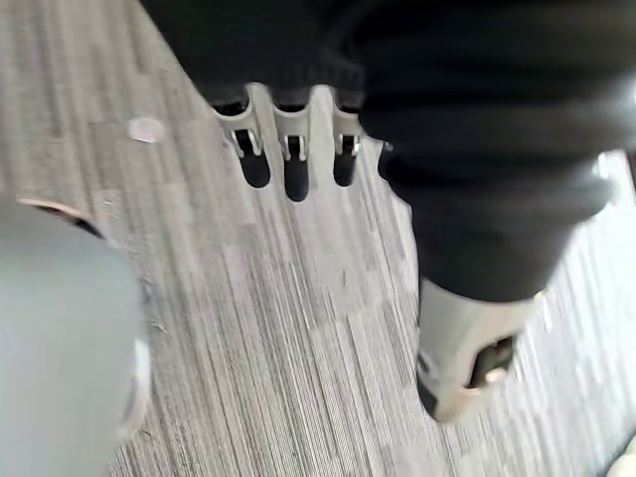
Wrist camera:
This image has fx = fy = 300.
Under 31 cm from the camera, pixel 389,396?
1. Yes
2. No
2
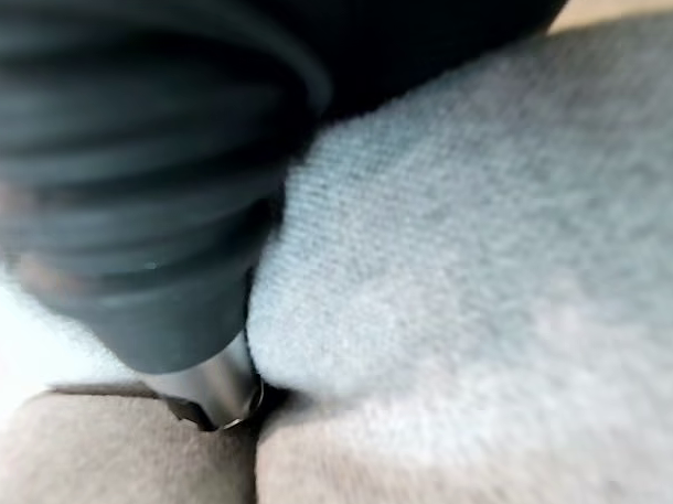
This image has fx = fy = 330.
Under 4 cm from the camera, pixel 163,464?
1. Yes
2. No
2
